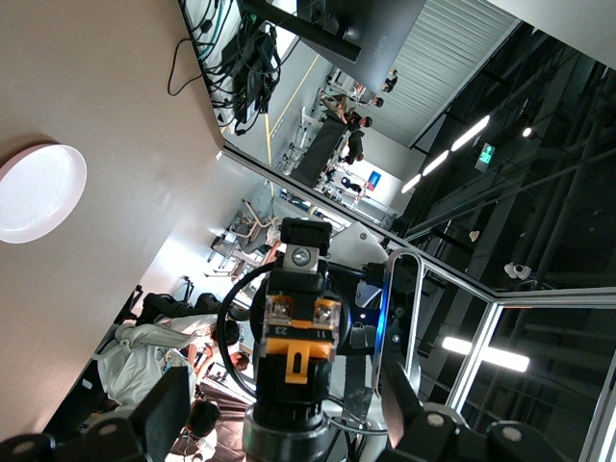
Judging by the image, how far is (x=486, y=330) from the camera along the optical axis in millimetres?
1306

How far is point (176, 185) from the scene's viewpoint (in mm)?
1151

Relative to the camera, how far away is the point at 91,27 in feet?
1.824

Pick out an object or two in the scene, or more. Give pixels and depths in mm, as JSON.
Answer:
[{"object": "switch", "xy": [297, 337], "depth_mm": 196}]

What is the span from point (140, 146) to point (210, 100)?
303 mm

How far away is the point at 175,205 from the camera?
1226mm

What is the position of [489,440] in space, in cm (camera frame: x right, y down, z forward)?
(4.9, 5.7, 10.3)

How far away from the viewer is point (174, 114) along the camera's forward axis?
3.005ft

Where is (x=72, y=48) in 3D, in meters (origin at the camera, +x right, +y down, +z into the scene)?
(-0.350, -0.274, 0.542)

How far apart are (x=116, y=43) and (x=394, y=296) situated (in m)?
0.624

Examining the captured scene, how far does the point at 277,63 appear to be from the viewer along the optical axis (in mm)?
1164

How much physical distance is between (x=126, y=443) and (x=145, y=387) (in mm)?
2244

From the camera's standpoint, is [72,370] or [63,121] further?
[72,370]

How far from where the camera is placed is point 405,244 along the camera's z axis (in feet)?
4.120

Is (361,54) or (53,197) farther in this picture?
(361,54)

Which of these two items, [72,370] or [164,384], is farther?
[72,370]

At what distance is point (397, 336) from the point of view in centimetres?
30.8

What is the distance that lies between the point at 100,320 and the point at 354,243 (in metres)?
1.080
